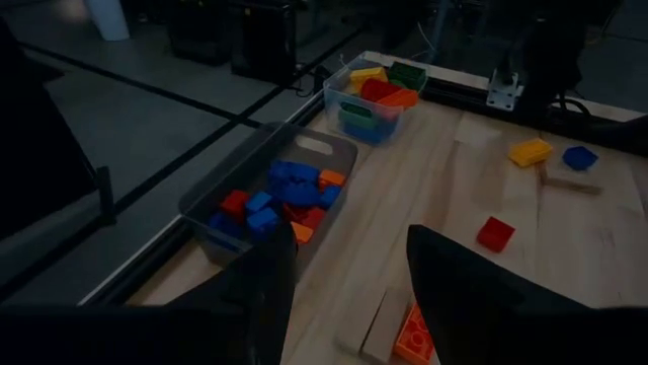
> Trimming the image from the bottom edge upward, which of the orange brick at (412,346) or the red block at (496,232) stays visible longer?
the red block
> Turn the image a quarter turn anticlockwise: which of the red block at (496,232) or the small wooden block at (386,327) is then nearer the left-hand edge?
the red block
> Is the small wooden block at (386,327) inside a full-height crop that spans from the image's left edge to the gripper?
no
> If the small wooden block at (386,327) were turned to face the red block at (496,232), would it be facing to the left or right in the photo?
right
